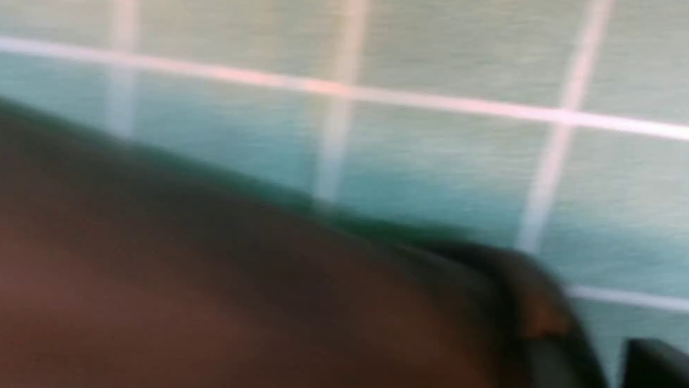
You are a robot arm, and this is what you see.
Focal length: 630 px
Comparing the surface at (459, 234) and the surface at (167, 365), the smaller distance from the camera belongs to the surface at (167, 365).
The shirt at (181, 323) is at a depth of 12.1 cm.
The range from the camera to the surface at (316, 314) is 12.1 cm.
